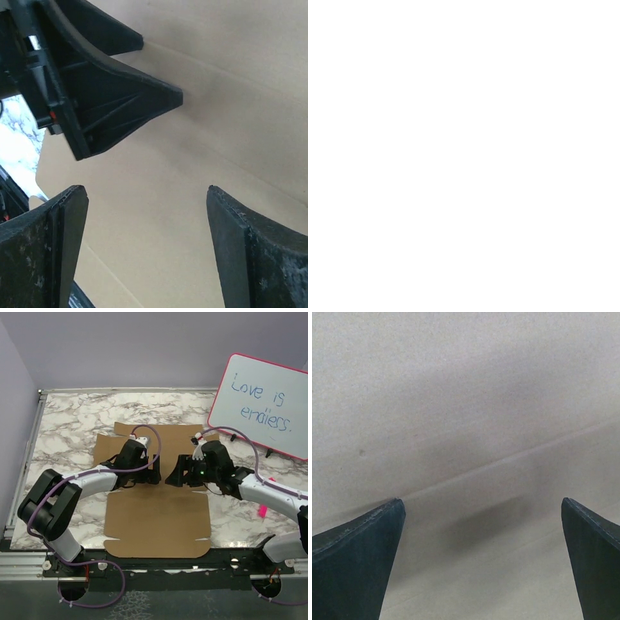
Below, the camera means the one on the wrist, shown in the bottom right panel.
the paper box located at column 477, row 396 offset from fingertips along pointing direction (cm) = 4.9
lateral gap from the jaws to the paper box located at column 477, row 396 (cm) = left: 0.2
